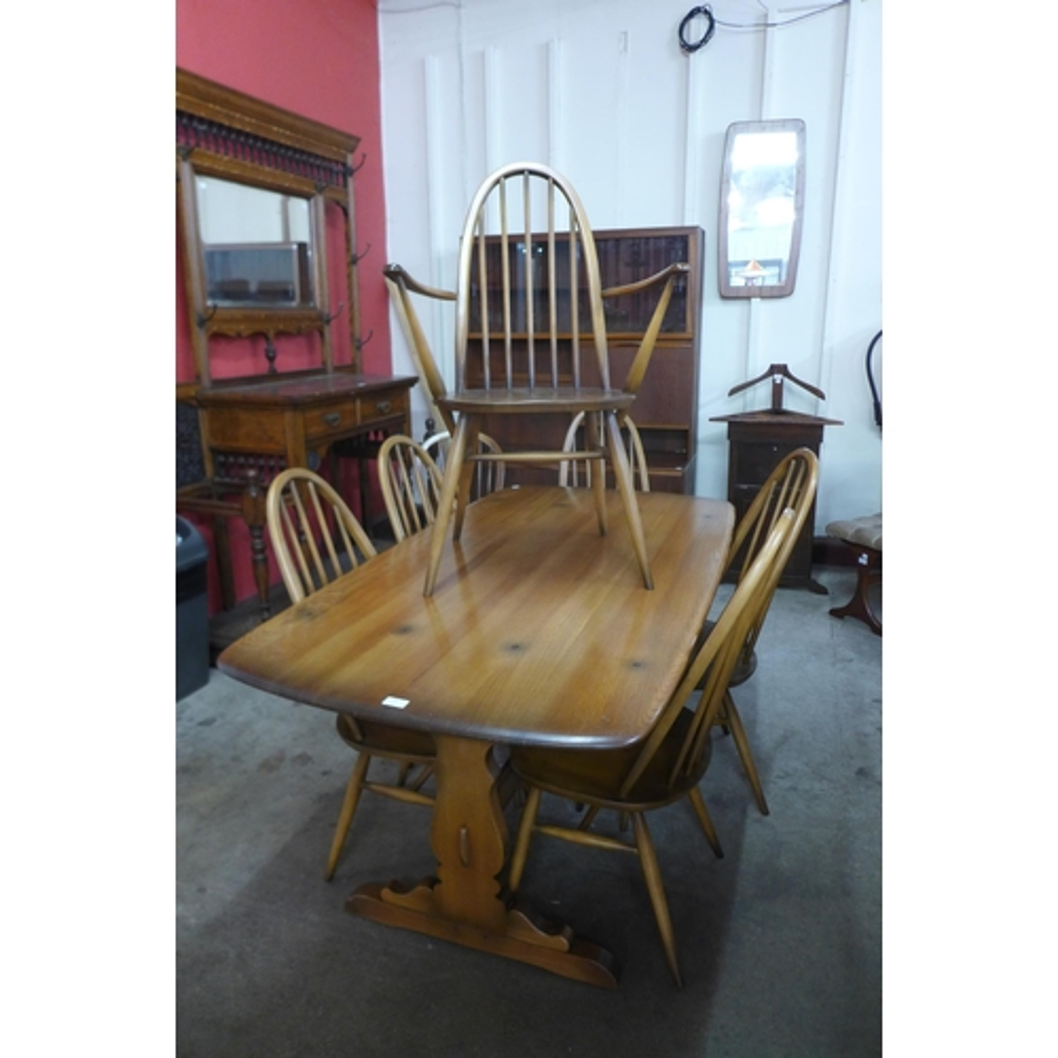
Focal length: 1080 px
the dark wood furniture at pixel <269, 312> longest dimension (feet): 6
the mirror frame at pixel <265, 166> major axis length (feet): 4
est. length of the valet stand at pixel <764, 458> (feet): 3
